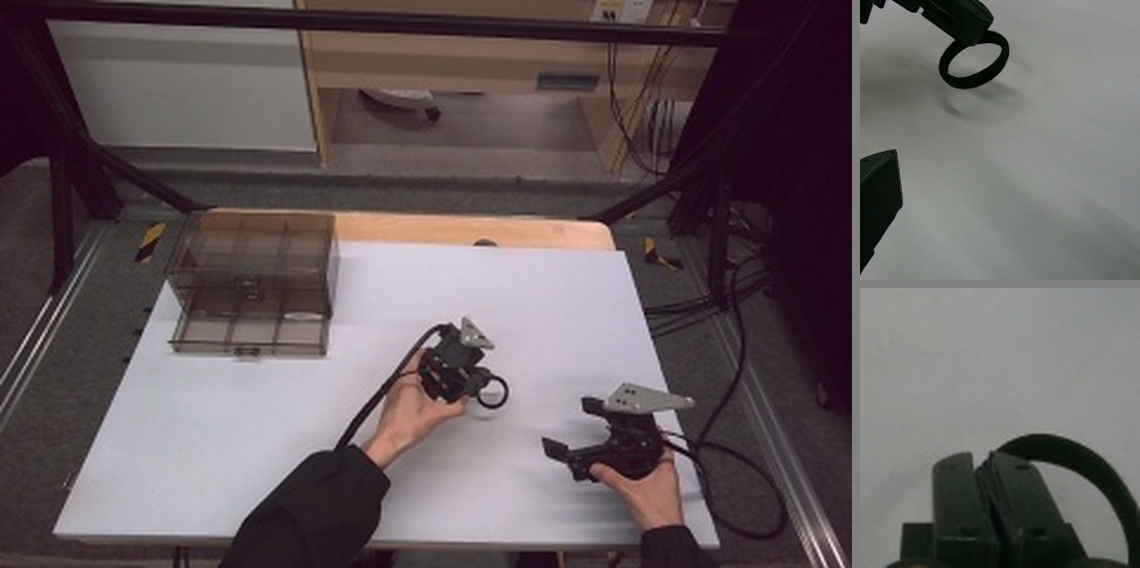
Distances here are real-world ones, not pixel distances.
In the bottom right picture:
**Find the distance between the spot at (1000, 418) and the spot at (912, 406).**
28 mm

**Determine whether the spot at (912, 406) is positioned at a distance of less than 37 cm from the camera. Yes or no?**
yes

